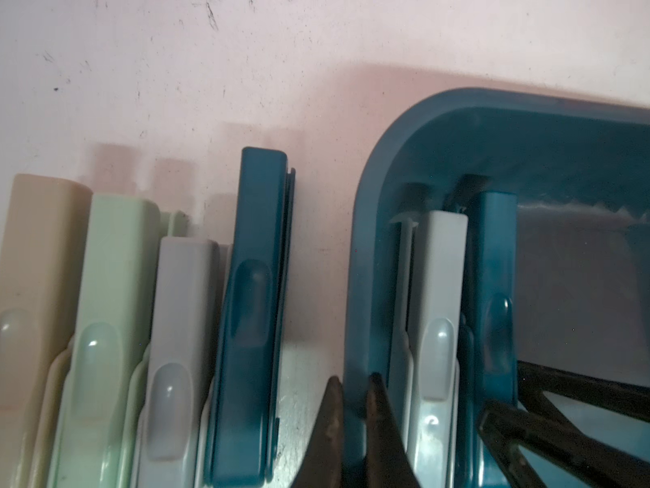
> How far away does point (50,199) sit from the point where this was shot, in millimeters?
113 mm from the camera.
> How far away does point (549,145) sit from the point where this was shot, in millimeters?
122 mm from the camera.
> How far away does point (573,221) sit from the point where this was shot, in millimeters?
167 mm from the camera.
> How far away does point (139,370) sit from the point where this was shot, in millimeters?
115 mm from the camera.
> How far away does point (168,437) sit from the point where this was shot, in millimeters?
111 mm from the camera.
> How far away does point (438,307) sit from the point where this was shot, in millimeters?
130 mm from the camera.
